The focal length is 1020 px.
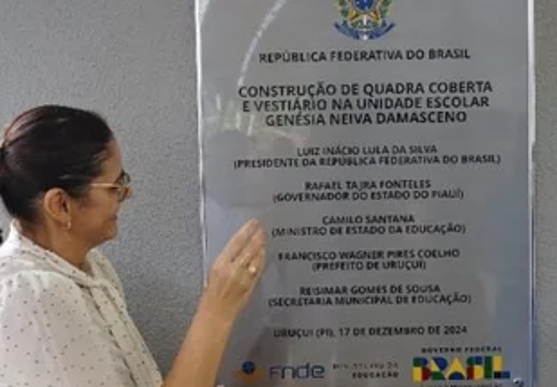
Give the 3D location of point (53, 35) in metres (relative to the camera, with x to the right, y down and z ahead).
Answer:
(-0.45, -0.32, 2.11)

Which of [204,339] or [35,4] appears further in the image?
[35,4]

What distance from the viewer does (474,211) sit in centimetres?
206

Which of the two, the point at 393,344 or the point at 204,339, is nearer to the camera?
the point at 204,339

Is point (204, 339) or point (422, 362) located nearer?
point (204, 339)

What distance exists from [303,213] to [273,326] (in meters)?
0.24

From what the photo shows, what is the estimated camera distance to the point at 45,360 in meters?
1.56

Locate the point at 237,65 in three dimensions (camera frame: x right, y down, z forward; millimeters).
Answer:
(-82, -254, 2074)

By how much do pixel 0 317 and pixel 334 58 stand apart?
2.79 feet

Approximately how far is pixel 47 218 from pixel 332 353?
688 millimetres

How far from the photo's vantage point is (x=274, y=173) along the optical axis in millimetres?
2078

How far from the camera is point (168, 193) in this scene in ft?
6.92

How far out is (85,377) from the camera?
5.14 ft

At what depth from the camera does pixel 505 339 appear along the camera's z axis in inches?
81.6

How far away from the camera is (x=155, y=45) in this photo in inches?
82.5

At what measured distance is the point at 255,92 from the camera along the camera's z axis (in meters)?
2.07

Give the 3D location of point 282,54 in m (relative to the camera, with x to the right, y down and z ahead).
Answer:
(0.01, -0.27, 2.06)

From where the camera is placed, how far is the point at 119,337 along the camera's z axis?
1.76m

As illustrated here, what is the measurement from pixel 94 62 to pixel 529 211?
36.5 inches

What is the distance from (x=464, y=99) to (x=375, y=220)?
30 cm

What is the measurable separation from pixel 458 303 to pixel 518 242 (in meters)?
0.17
